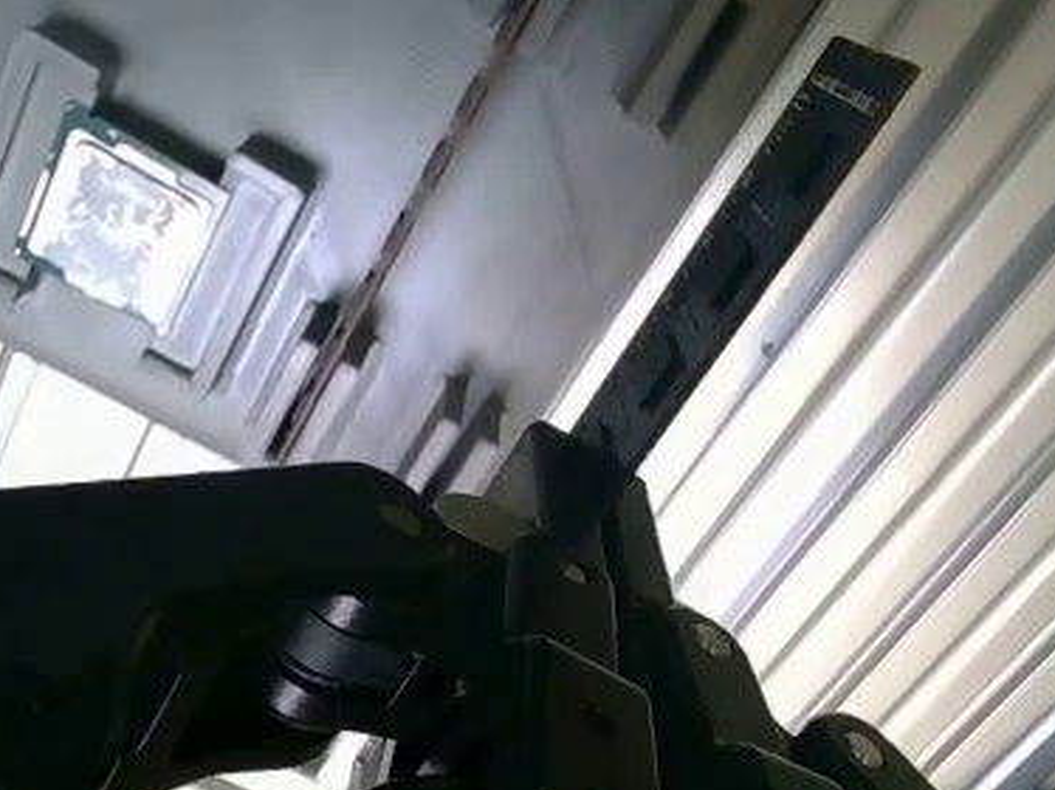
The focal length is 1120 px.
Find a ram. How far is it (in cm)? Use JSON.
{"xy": [748, 229], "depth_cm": 14.3}
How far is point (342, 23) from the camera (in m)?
0.233
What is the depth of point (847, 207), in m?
0.256
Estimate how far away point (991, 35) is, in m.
0.239
